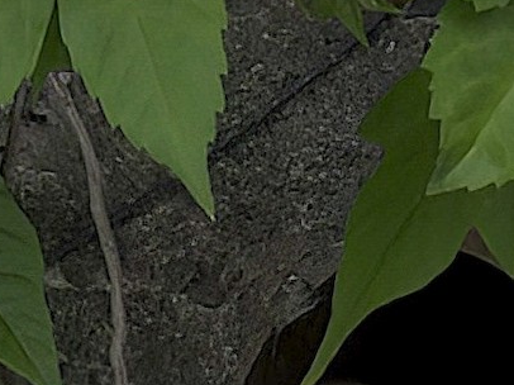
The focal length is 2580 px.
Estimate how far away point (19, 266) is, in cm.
59.4
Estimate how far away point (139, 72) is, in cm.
50.4
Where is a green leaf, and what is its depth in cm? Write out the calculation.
Location: (393, 219)
Opposite edges: (312, 383), (427, 76)
Apparent size = sqrt((427 - 312)^2 + (383 - 76)^2) = 328 px
Physical size: about 7.2 cm
Distance = focal length * physical size / apparent size = 2580 * 7.2 / 328 = 56.6 cm
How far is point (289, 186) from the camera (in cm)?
64.6
